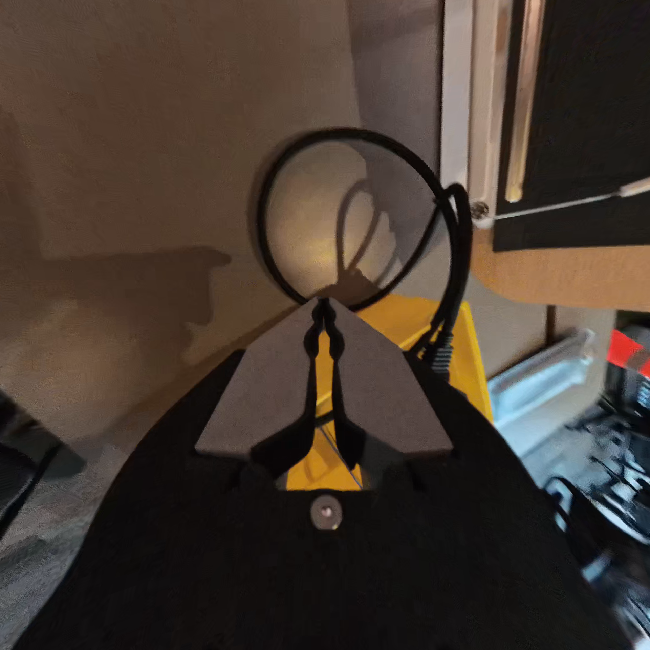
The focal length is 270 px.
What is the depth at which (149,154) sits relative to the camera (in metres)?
0.187

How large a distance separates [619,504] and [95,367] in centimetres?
464.7

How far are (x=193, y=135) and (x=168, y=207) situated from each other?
5.2 cm

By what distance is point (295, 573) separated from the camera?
0.139 ft

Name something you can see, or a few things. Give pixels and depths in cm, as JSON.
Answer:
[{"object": "yellow bin", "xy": [404, 327], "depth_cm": 21.9}]

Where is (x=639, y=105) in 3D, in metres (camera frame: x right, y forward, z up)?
(0.165, 0.143, 0.115)

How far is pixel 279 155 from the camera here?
21.5 centimetres

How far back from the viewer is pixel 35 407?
0.704ft

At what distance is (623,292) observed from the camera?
7.17 inches

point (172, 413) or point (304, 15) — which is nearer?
point (172, 413)

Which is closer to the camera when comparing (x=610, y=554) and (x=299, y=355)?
(x=299, y=355)

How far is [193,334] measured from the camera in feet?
0.787

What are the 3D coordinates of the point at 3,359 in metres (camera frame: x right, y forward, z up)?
(-0.232, 0.197, -0.025)

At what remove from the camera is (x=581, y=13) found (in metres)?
0.139

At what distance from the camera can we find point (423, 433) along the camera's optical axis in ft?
0.224

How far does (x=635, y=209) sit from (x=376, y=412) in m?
0.212

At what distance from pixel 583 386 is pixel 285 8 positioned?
733 mm

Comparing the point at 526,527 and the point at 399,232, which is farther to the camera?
the point at 399,232
